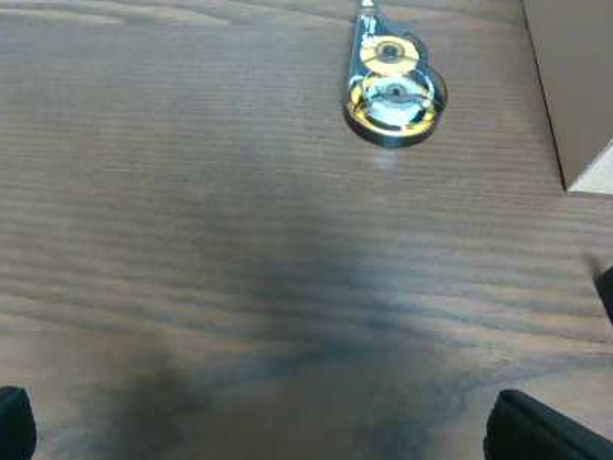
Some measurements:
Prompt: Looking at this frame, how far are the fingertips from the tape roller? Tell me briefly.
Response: The gap from the gripper tips to the tape roller is around 178 millimetres.

